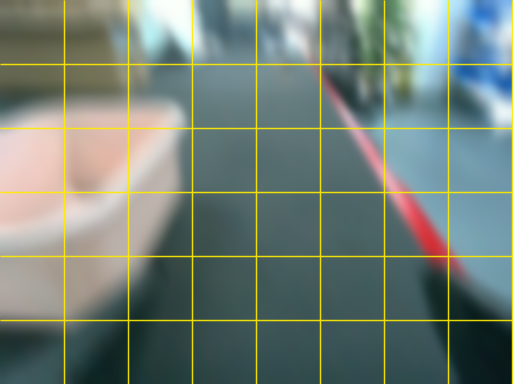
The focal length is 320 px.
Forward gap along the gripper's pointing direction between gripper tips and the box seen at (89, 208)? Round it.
Close to 0.14 m.
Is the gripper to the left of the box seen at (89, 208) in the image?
No
